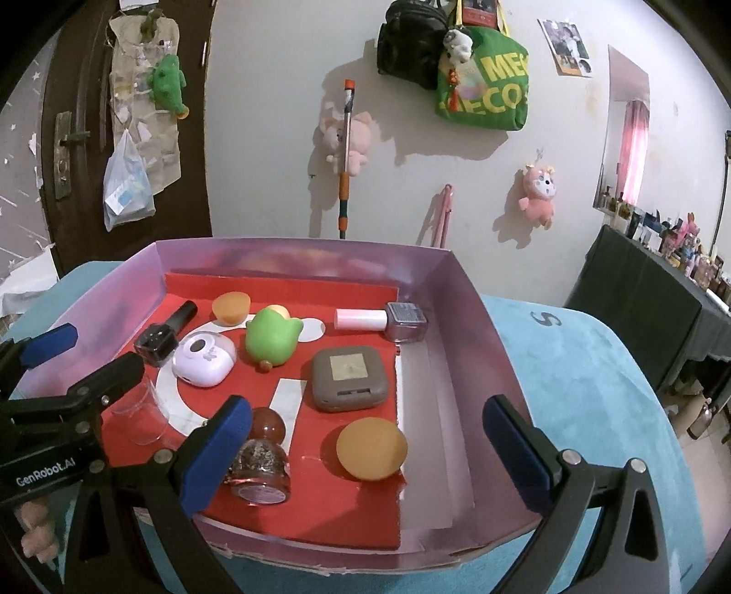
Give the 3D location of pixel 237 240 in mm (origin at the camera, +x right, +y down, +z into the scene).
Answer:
(-121, -72, 237)

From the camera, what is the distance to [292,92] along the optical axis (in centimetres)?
78.9

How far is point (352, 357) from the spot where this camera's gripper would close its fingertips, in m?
0.059

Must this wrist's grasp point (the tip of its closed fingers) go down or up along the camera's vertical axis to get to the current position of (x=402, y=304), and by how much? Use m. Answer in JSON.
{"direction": "up", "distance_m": 0.047}

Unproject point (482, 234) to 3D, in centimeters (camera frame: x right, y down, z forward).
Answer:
(47.3, -33.8, 104.0)

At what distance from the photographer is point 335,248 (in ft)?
0.786

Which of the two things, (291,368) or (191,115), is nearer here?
(291,368)

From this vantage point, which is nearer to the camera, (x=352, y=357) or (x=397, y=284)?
(x=352, y=357)

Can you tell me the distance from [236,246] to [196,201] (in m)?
1.083

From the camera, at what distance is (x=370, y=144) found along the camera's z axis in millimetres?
885

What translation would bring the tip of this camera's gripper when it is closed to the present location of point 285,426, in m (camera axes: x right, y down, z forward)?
(-0.047, 0.026, 0.017)

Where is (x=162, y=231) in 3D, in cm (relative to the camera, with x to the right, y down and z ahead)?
(-79.3, -33.3, 84.3)

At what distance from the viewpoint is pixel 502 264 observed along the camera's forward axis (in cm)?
110.1

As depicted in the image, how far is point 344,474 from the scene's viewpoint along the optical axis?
0.137 m

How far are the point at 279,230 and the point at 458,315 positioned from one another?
1.111 metres

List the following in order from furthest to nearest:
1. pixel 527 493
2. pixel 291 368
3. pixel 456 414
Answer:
pixel 291 368
pixel 456 414
pixel 527 493

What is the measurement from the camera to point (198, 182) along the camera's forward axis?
974 millimetres

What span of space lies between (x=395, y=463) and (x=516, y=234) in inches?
45.36

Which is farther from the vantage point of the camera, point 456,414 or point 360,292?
point 360,292

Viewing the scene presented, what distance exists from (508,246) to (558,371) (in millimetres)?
1001

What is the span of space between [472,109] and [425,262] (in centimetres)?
78.2

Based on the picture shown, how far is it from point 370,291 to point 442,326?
0.233 ft

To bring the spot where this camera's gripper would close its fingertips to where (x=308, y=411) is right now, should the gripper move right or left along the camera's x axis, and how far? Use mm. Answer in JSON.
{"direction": "left", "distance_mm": 39}

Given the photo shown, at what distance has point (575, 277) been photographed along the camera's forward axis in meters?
1.066

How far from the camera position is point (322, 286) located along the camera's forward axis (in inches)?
10.02

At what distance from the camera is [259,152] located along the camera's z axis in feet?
3.111

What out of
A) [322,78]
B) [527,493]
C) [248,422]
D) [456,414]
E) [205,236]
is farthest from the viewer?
[205,236]
